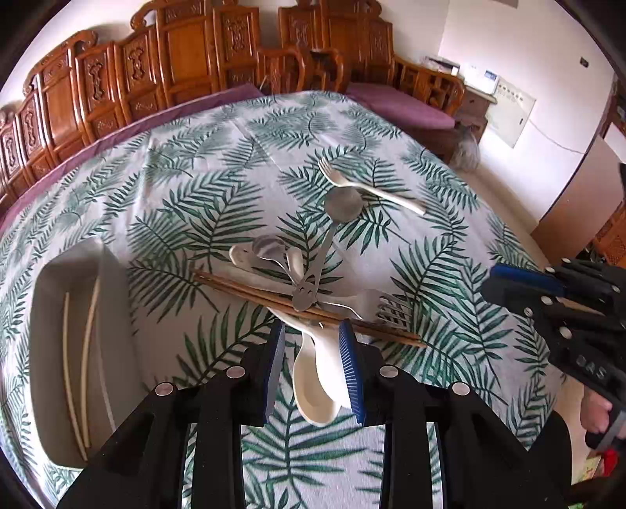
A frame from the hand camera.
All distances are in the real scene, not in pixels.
Please estimate how far pixel 462,219 lies from pixel 383,252. Write numbers in words.
Answer: Fifteen centimetres
Please estimate how far pixel 390,235 lies from pixel 146,196. Write numbers in words.
Answer: Thirty-two centimetres
Please estimate how far pixel 431,112 lies from pixel 504,204. Write numbers in words.
Answer: Ninety-one centimetres
is pixel 390,235 more distant from the lens than pixel 504,204
(Y/N)
Answer: N
Is pixel 146,196 farther from the camera than pixel 431,112, or is it the other way around?
Answer: Pixel 431,112
